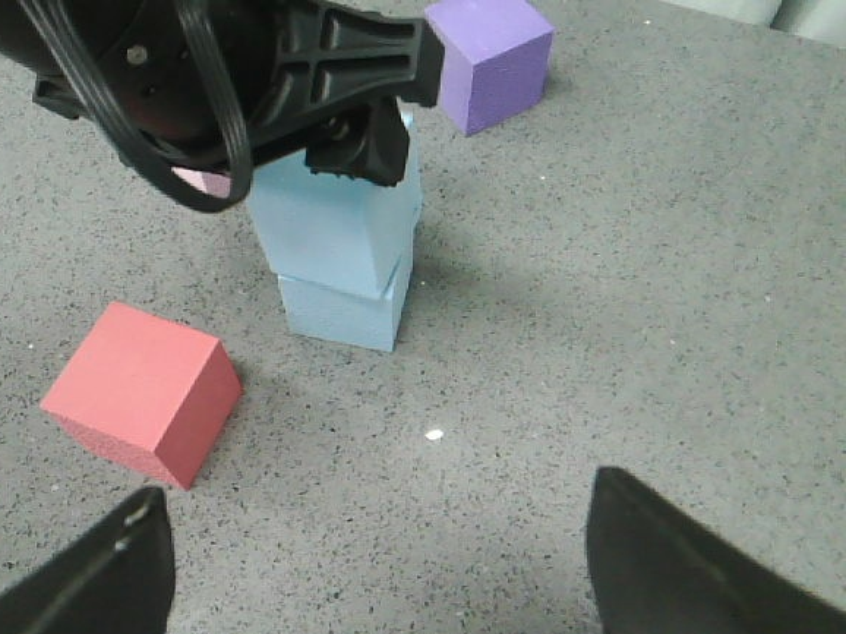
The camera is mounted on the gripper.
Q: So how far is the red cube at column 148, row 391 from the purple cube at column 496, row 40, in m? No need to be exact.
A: 0.29 m.
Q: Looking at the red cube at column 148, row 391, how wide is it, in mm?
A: 80 mm.
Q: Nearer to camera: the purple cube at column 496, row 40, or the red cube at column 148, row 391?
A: The red cube.
